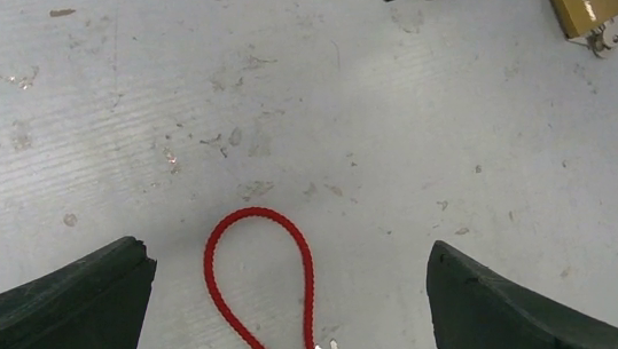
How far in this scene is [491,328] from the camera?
0.095 metres

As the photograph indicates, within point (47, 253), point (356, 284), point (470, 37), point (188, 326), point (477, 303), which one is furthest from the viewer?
point (470, 37)

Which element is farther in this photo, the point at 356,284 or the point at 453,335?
the point at 356,284

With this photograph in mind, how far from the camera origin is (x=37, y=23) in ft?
0.848

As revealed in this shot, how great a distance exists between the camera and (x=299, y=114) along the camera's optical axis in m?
0.304

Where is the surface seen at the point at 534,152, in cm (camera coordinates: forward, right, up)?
(36.3, 16.4, 1.6)

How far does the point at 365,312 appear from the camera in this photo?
0.314 meters

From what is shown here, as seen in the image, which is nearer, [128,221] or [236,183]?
[128,221]

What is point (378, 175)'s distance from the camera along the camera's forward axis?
1.050ft

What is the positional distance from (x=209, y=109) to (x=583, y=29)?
10.87 inches

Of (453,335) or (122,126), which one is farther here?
(122,126)

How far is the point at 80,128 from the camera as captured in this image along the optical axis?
263 millimetres

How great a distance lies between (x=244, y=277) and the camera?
289 millimetres

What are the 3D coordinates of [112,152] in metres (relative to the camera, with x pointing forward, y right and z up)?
(0.268, -0.107, 0.012)

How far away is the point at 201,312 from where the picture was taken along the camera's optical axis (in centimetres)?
28.0

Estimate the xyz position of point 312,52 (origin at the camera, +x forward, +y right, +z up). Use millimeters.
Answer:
(308, 2, 75)

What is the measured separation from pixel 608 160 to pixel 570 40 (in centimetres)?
9.7

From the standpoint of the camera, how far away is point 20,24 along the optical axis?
0.256 metres

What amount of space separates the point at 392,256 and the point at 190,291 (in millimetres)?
129

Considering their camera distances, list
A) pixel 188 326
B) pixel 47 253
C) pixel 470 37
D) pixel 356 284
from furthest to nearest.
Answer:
pixel 470 37, pixel 356 284, pixel 188 326, pixel 47 253

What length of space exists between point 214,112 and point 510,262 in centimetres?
23.0

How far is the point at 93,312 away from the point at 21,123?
0.615 ft

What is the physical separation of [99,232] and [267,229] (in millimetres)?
94
